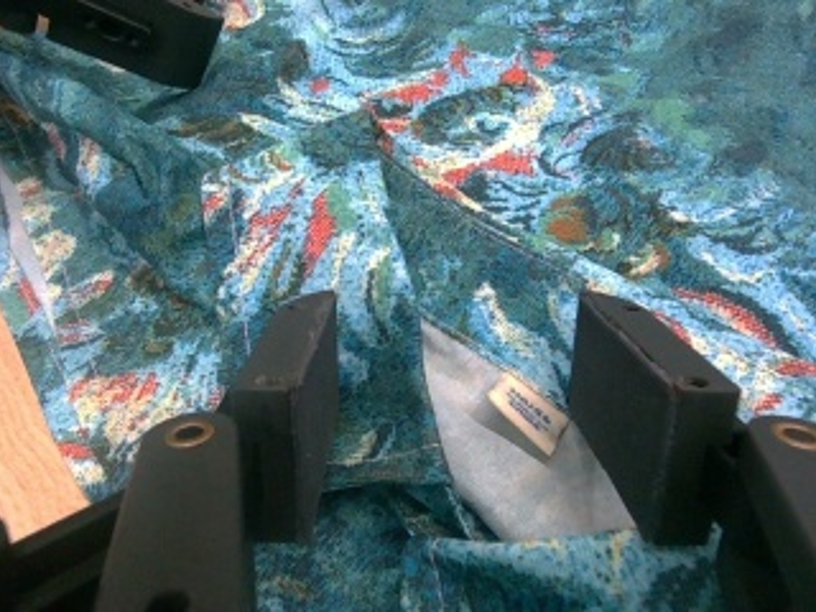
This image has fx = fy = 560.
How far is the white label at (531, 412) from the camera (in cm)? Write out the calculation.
Real size ≈ 1.3 cm
Endpoints: (499, 383), (558, 437)
Apparent size = √((558 − 499)² + (437 − 383)²) = 80 px
Depth = focal length × real size ÷ apparent size = 560 × 1.3 ÷ 80 = 9.1 cm
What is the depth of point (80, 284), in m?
0.135
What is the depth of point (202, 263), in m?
0.114
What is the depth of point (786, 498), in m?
0.055
